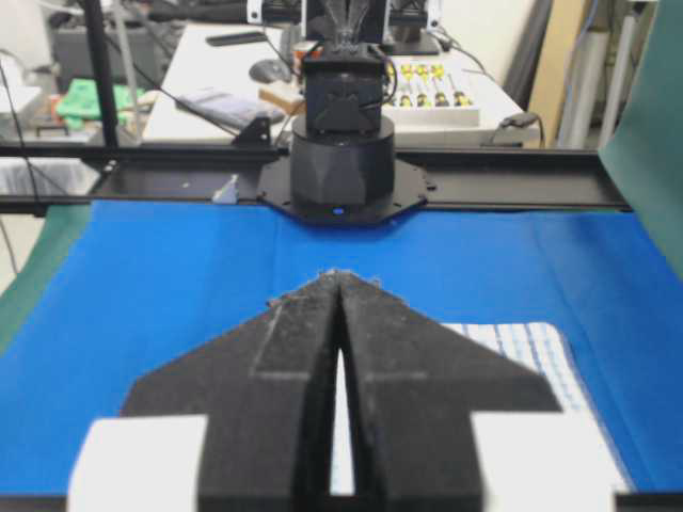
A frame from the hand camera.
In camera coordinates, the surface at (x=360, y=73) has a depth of 63 cm.
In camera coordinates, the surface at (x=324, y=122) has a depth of 66 cm.
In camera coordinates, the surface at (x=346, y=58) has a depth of 62 cm.
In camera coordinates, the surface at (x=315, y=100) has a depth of 64 cm.
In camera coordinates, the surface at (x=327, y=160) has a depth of 67 cm.
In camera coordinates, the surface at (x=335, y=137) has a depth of 67 cm.
